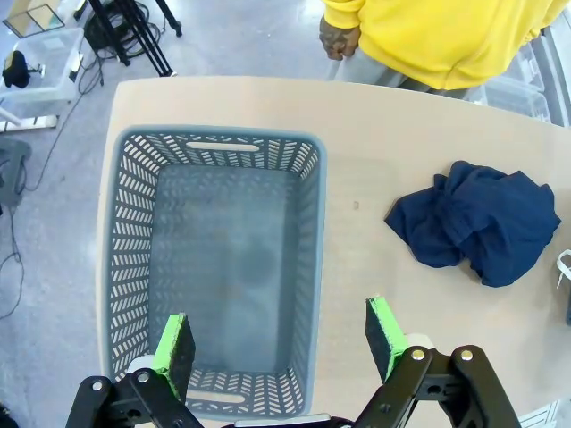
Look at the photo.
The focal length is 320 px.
### What's the 3D distance the point at [501, 149] to the person seen at [339, 39]? (Unit: cm) Answer in JSON.
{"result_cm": 38.7}

### Which is nearest the camera out of the person seen at [339, 39] and the point at [109, 195]? Answer in JSON.
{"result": "point at [109, 195]"}

### How far off is the point at [267, 331] from whoever took this picture? (Unit: cm) Answer in JSON.
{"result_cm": 41.7}

### Tell me how far into the scene the point at [104, 253] sits, measured from the camera. (Unit: cm) Answer in JSON.
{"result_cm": 29.8}

